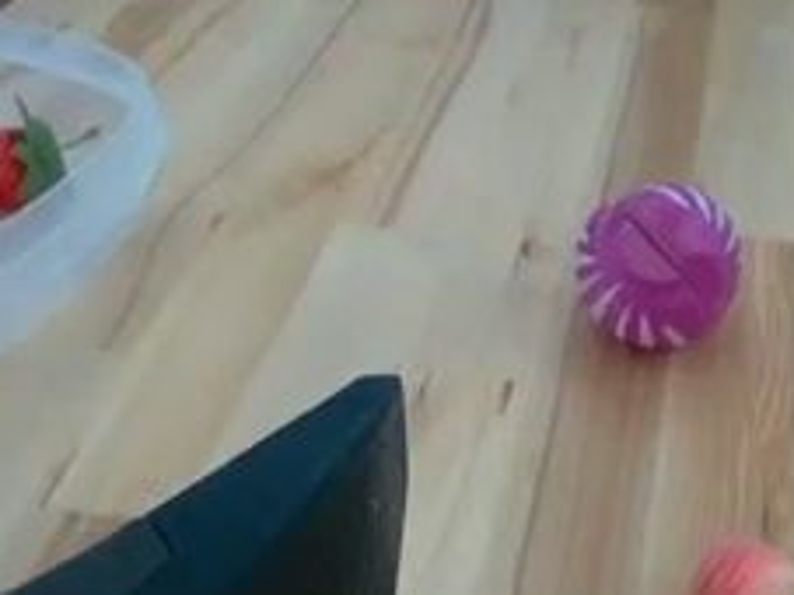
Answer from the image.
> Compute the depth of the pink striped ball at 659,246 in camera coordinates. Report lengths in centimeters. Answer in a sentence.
Looking through the camera, the pink striped ball at 659,246 is about 36.4 cm away.
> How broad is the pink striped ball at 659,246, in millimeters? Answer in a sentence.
The width across the pink striped ball at 659,246 works out to 52 mm.
